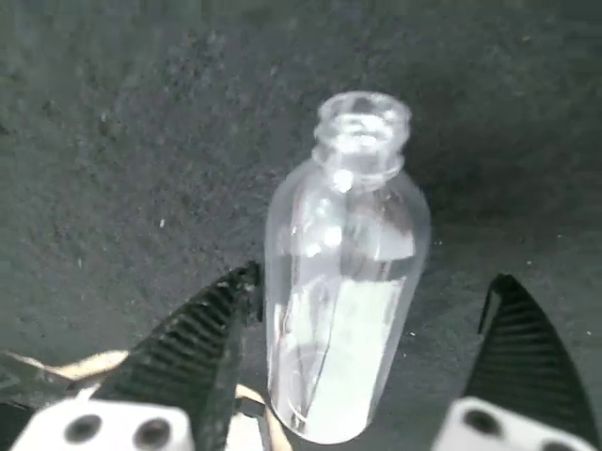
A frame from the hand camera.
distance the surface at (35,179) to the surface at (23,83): 35 mm
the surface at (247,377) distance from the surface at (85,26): 163 mm
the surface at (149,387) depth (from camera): 84 mm
